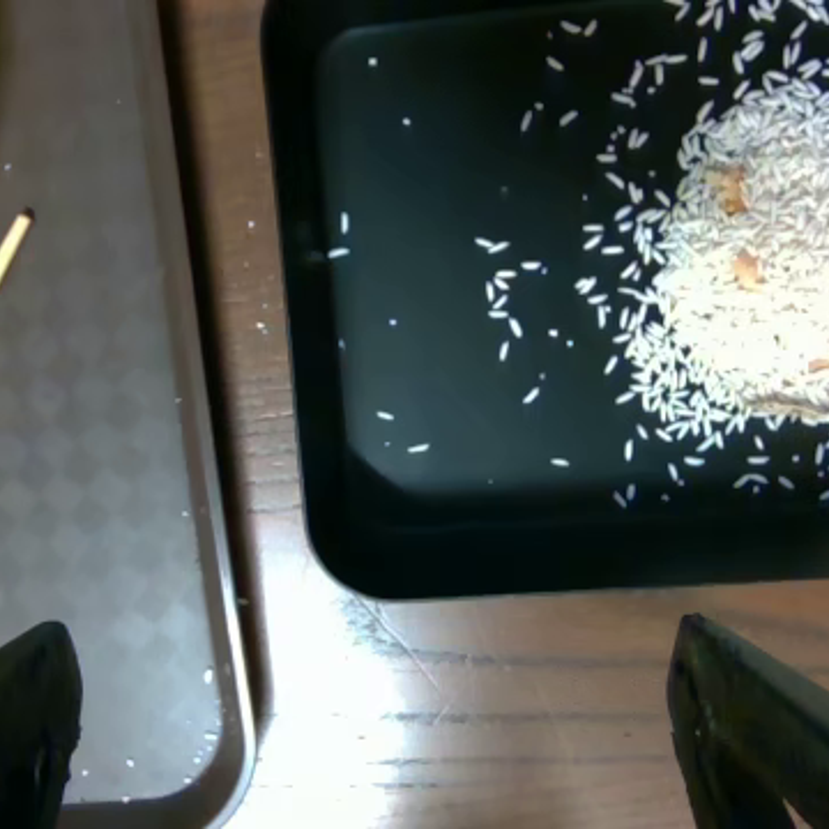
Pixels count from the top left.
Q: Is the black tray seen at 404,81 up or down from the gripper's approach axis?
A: It's up in the gripper's frame.
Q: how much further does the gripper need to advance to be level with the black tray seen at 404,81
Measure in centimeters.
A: Something like 19.0 centimeters.
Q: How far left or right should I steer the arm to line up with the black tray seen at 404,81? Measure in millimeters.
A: 13 millimeters to the right.
